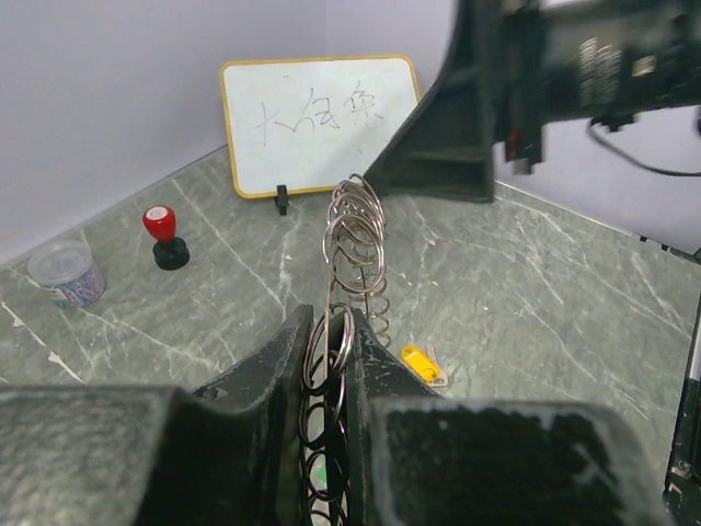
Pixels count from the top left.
Give me the width of the red-topped knob, please.
(A) 1.3 inches
(B) 0.7 inches
(A)
nearer the camera? the red-topped knob or the whiteboard
(A) the whiteboard
(B) the red-topped knob
(B)
What distance separates the yellow key @ column 417, row 361 from the whiteboard @ column 310, row 121?
(A) 30.8 inches
(B) 15.2 inches
(C) 62.5 inches
(D) 7.5 inches
(B)
